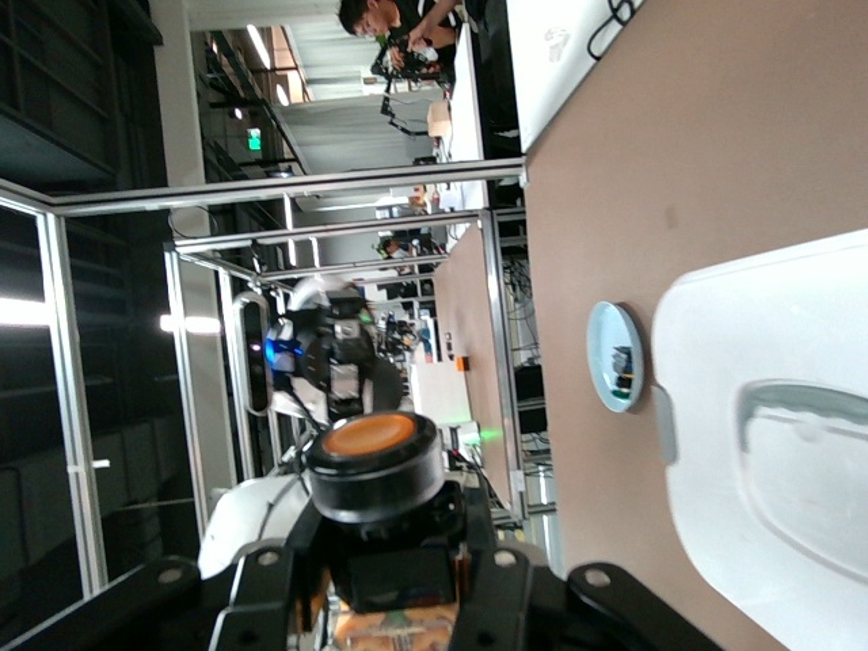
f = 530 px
From this vantage point, how far off is the blue plate (centimetres)?

87.3 cm from the camera.

Does the orange switch stretch wider than 7.8 cm? Yes or no?

no

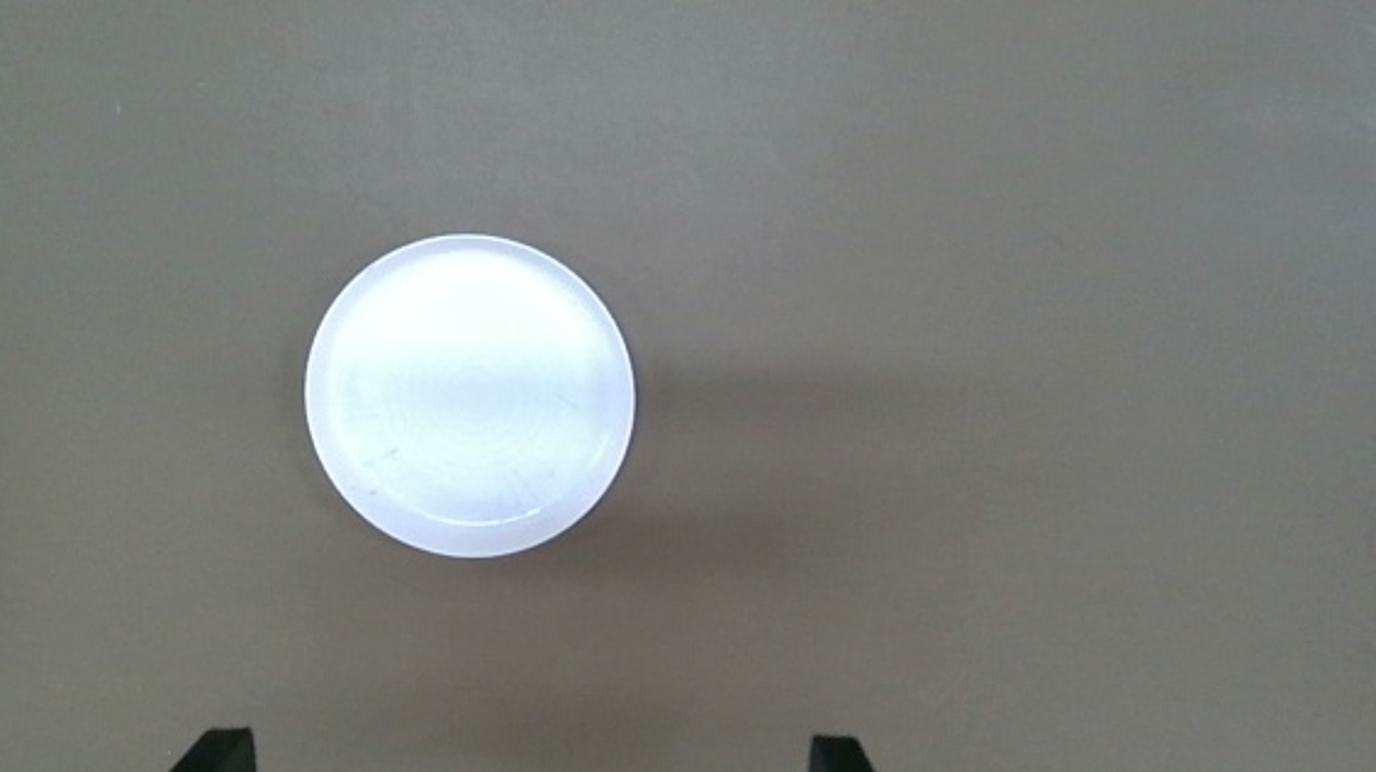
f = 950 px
From this vantage point, how far off is the white plate (centimetres)?

54.0 cm from the camera.

Does the white plate stretch wider than 40 cm? Yes or no?

no

